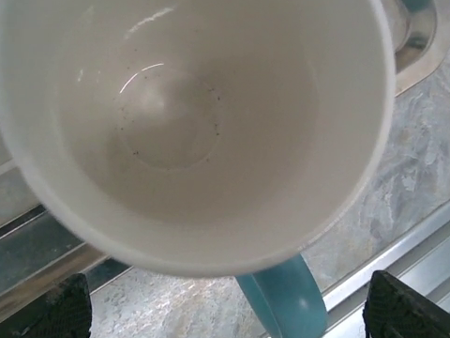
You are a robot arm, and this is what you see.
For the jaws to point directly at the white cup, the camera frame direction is up.
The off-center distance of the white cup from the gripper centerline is 13 millimetres to the left.
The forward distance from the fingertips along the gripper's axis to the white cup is 73 millimetres.
